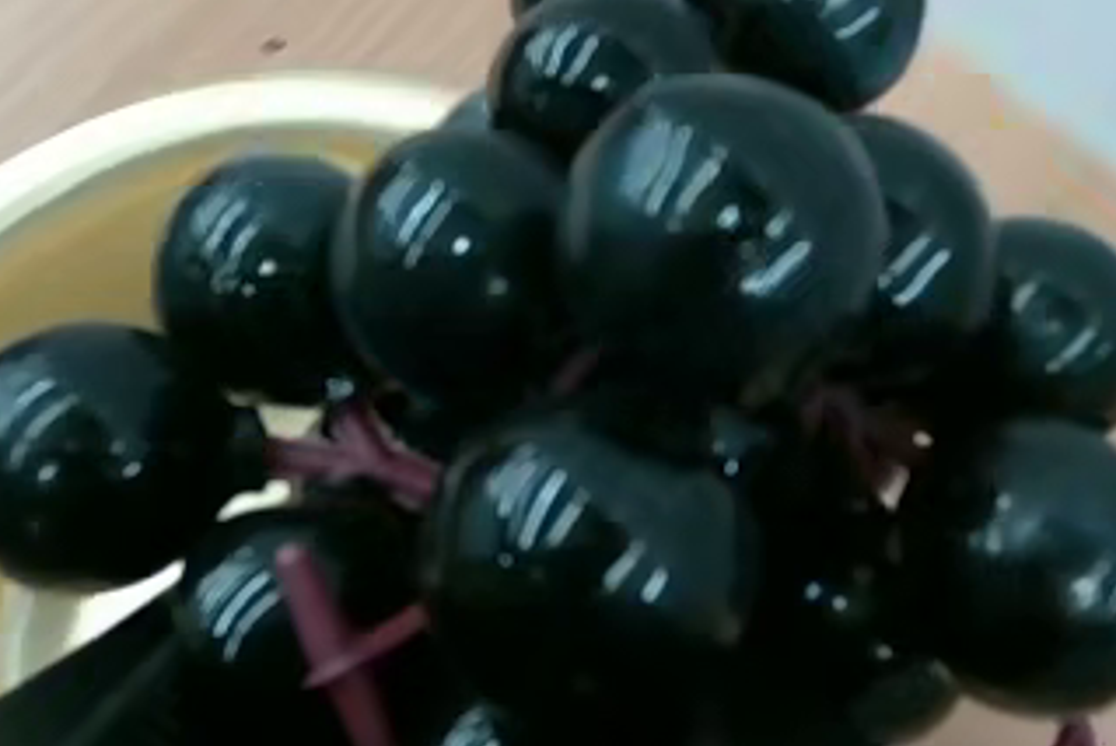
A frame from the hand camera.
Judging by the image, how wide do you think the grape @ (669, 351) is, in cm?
2.3 cm

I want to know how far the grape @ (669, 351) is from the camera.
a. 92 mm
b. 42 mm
a. 92 mm

